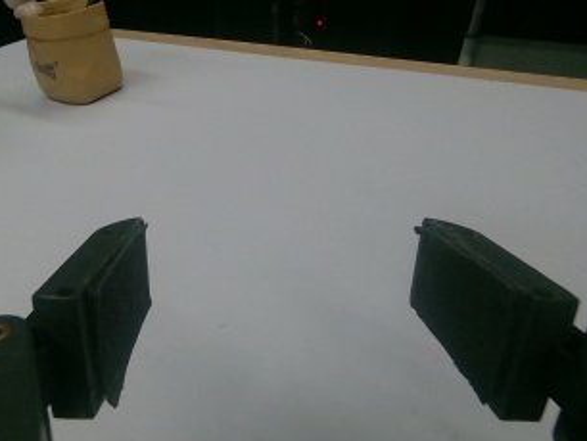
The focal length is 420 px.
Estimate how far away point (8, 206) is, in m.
0.260
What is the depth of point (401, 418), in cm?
13.8
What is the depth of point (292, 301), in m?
0.182
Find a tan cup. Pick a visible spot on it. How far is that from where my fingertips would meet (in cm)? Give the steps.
Where the fingertips would meet: pixel (277, 254), depth ≈ 11.2 cm
Tan cup: pixel (73, 60), depth ≈ 36.1 cm
Forward = object depth − fingertip depth = 36.1 − 11.2 = 24.9 cm
Right of the fingertips ≈ -15.7 cm
Down from the fingertips ≈ -15.4 cm
Distance = √(forward² + right² + down²) = √(24.9² + (-15.7)² + (-15.4)²) = 33.2 cm
